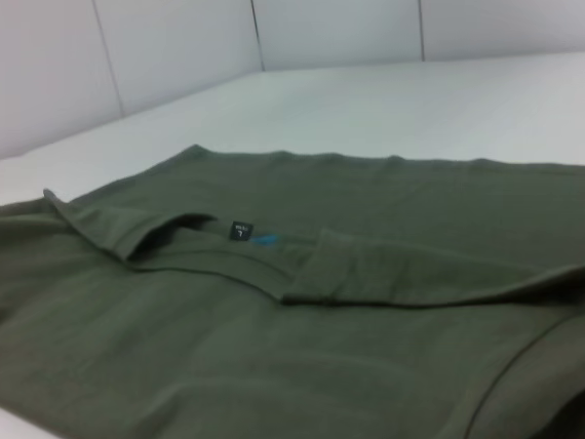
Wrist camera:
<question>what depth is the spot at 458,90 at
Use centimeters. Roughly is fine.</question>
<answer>87 cm.</answer>
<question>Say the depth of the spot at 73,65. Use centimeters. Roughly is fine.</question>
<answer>102 cm.</answer>
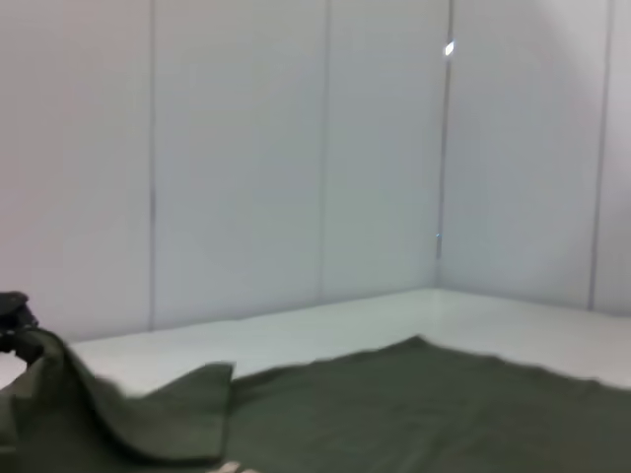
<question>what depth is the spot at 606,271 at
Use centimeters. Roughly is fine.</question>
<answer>120 cm.</answer>
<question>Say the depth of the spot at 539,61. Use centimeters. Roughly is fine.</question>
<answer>128 cm.</answer>
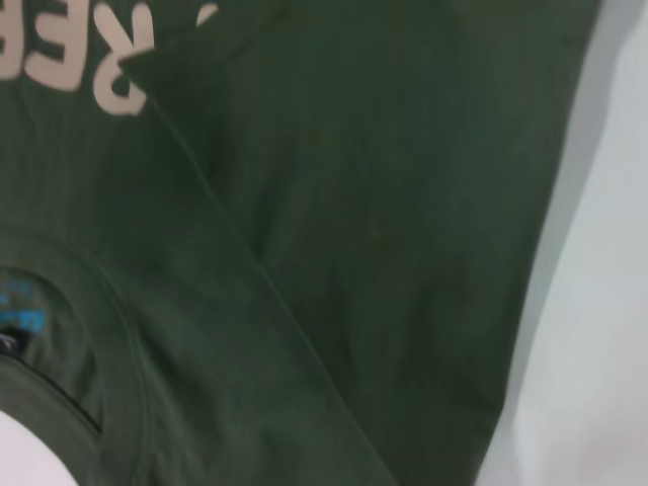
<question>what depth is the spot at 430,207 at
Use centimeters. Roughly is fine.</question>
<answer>24 cm.</answer>
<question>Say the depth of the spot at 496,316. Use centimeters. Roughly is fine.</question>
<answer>23 cm.</answer>
